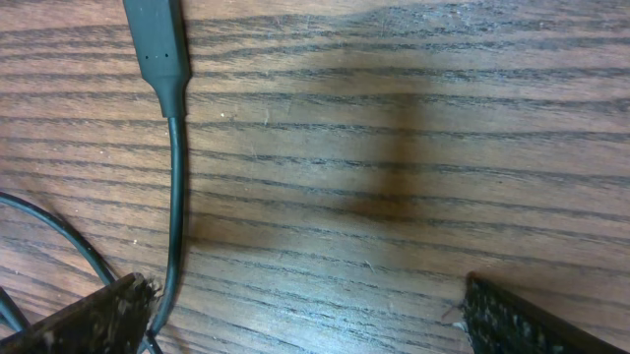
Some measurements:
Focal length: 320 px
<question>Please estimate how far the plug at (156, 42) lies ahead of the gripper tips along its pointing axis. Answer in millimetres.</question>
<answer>~28mm</answer>
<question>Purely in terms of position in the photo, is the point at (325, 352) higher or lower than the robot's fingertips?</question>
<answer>lower</answer>
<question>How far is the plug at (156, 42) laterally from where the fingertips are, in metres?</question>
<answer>left by 0.046m</answer>
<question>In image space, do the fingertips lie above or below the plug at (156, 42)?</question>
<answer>below</answer>
